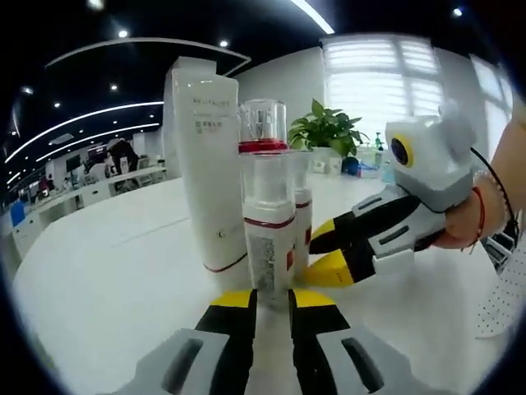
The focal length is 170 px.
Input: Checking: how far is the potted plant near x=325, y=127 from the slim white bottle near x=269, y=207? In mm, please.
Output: 785mm
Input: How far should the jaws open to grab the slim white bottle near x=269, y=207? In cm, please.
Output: 3.1cm
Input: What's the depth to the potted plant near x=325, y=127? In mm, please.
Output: 732mm
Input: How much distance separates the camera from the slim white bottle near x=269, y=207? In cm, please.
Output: 9.6cm
